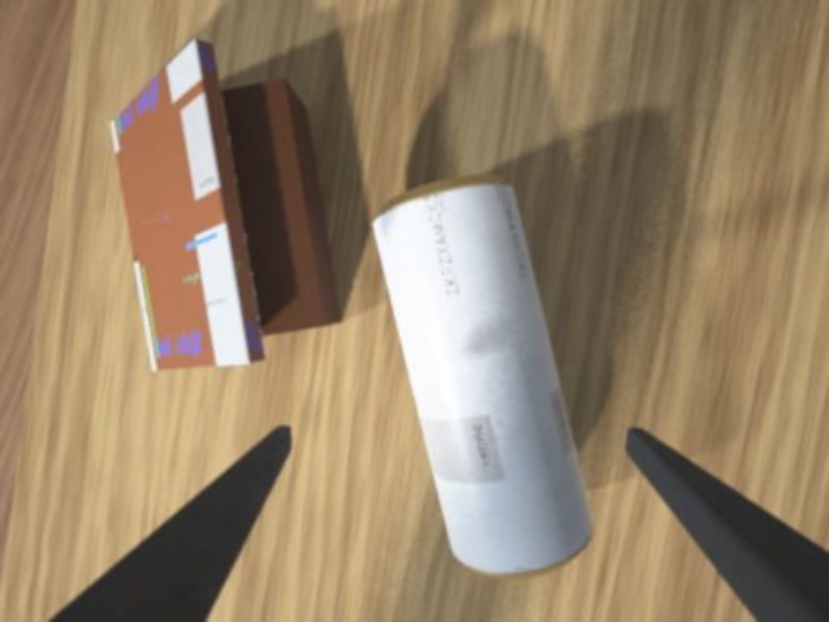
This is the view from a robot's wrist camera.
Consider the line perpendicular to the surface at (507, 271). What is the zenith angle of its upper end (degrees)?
35
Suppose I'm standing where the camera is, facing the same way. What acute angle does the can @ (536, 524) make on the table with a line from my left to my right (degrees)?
76
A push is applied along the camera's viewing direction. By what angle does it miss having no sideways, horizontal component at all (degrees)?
4
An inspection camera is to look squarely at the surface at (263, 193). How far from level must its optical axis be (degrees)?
90
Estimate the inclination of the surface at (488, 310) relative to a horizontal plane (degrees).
13
